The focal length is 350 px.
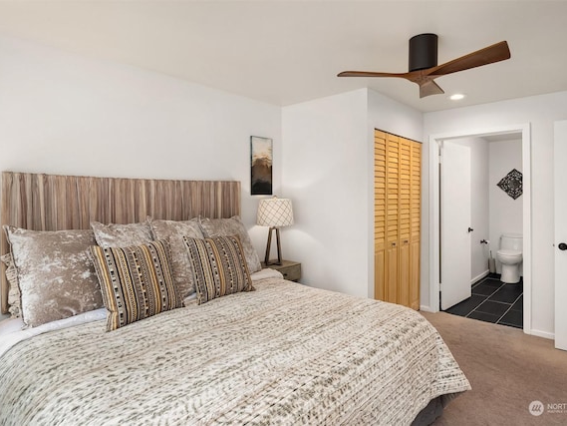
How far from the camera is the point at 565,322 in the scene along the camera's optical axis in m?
3.18

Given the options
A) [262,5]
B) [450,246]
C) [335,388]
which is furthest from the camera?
[450,246]

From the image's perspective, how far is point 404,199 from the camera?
3.93m

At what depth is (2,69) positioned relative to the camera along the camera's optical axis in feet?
7.18

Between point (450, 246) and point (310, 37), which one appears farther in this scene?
point (450, 246)

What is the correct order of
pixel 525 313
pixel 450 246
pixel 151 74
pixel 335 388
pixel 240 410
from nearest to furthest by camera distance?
pixel 240 410 < pixel 335 388 < pixel 151 74 < pixel 525 313 < pixel 450 246

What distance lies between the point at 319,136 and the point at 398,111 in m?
0.91

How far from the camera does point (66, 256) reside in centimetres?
203

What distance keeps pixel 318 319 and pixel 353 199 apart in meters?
1.69

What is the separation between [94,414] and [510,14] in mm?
2730

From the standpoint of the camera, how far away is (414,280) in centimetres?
415

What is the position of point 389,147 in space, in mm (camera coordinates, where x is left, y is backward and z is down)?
(-1102, -3627, -686)

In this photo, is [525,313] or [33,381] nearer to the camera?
[33,381]

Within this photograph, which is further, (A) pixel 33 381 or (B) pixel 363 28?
(B) pixel 363 28

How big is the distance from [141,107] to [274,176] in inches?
64.2

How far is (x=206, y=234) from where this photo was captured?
2784mm

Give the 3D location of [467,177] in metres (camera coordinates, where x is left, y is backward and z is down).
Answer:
(-2.52, -4.75, -0.49)

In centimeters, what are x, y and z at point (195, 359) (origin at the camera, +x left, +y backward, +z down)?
(38, -151, 64)

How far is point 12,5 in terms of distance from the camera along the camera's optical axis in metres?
1.87

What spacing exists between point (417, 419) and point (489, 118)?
10.6ft

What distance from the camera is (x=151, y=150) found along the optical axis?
2.92 meters

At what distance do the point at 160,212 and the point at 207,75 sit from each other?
123 cm

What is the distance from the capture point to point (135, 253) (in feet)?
6.89
